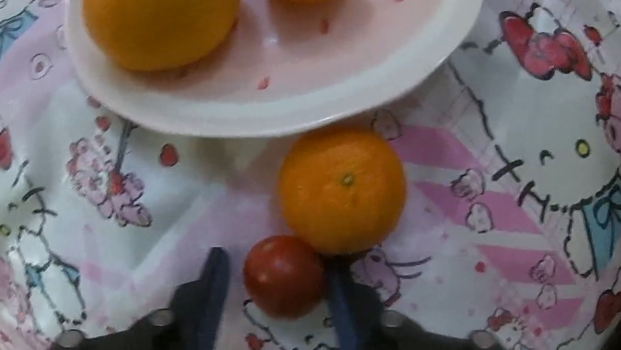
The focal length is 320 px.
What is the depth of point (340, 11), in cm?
11.7
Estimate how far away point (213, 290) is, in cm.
9.5
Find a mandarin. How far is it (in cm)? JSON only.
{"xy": [342, 184], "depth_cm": 9.1}
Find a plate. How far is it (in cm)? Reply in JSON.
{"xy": [294, 69], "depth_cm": 11.5}
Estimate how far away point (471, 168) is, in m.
0.110
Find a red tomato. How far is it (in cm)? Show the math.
Location: (283, 272)
Opposite edges: (243, 277), (324, 277)
Size in the image = 324 - 243 = 81 px
Actual size ≈ 2.7 cm
Distance from the camera = focal length · actual size / size in the image = 320 · 2.7 / 81 = 10.7 cm
